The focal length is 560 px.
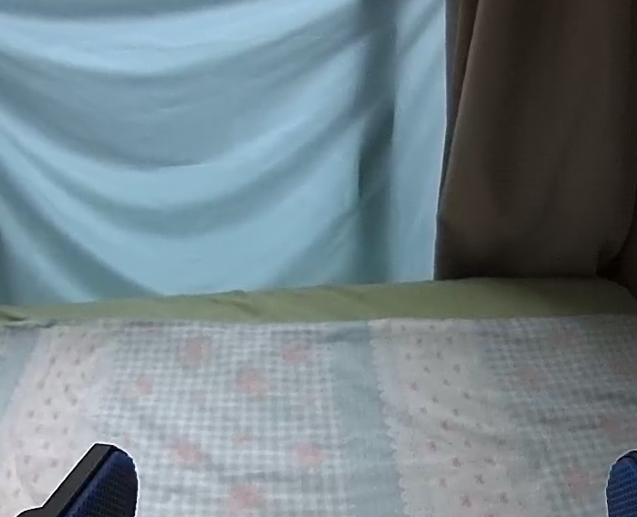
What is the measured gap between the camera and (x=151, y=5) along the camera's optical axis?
96.9cm

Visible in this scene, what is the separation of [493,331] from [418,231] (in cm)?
36.3

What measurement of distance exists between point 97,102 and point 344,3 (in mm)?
523

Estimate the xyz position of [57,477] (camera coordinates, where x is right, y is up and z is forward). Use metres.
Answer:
(-0.367, -0.293, 0.674)

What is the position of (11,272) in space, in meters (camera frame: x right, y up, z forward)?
(-0.756, -0.023, 1.234)

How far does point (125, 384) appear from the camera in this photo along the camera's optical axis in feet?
2.716

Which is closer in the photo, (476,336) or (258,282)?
(476,336)

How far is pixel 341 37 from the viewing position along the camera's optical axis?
1019mm

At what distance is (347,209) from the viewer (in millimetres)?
1209

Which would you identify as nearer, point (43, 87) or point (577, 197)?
point (577, 197)

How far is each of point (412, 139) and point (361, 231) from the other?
23.6cm

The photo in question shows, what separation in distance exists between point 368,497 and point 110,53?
0.915 metres

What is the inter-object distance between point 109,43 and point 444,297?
807mm

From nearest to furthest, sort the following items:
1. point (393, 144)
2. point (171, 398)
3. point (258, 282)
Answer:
point (171, 398)
point (393, 144)
point (258, 282)

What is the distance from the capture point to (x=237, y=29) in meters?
1.002

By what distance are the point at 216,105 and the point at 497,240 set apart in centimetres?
60.2

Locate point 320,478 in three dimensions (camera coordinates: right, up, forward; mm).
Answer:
(-1, -278, 676)

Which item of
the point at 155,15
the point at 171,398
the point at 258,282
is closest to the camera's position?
the point at 171,398

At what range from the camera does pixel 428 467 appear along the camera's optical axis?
68.0 centimetres

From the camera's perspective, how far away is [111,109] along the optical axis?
1.060 metres

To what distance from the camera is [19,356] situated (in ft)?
2.896

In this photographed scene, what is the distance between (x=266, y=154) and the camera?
3.699 feet

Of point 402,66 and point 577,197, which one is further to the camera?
point 402,66
